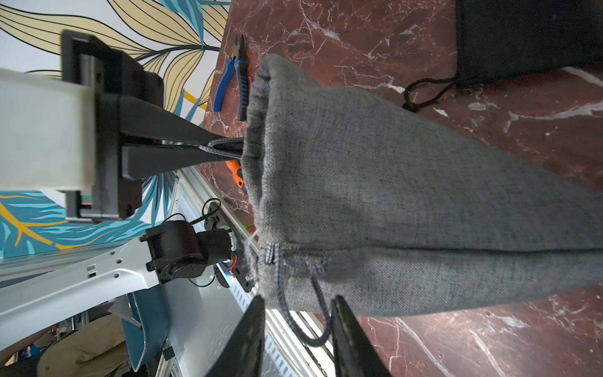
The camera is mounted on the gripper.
If a background remover erased everything farther away than the nearer of the grey pouch located at (403,217) and the black pouch located at (516,37), would the grey pouch located at (403,217) be erased? -> No
In a left-to-right mirrored copy of this picture, which half holds the grey pouch located at (403,217): left or right? -> Left
Is pulling the black pouch located at (516,37) to the left in the photo a way to move it away from the grey pouch located at (403,217)? -> No
With a depth crop keeping only points closer than some threshold, which of the grey pouch located at (403,217) or the black pouch located at (516,37) could be kept while the other is removed? -> The grey pouch
A scan reads the image's pixels row by row starting from the top. Which does it reach first, the grey pouch located at (403,217) or the black pouch located at (516,37)? -> The black pouch
